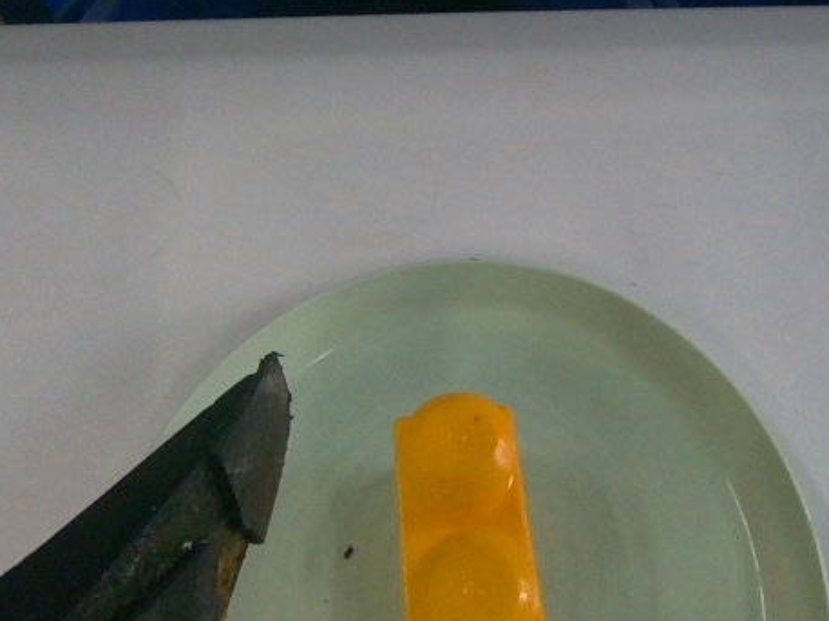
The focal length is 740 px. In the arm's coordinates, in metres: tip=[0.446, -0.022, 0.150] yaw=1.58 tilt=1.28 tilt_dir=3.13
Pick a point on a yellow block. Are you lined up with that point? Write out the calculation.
Yellow block: pixel (467, 529)
Spot straight below the gripper: (552, 583)
Error right in the image ≈ -0.018 m
Error up in the image ≈ 0.009 m
Image right, in the arm's axes = (cos(yaw), sin(yaw)) = (cos(1.58), sin(1.58)) = (-0.009, 1.000)
Image up, in the arm's axes = (-sin(yaw), cos(yaw)) = (-1.000, -0.009)
Move = error right × image right + error up × image up = -0.018 × (-0.009, 1.000) + 0.009 × (-1.000, -0.009) = (-0.009, -0.018) m
Target = tip + move = (0.446, -0.022) + (-0.009, -0.018) = (0.437, -0.040) m
Distance to move = √((-0.009)² + (-0.018)²) = 0.02012 m
Lined up (within 0.02 m)? 0.02012 ≥ 0.02, so no
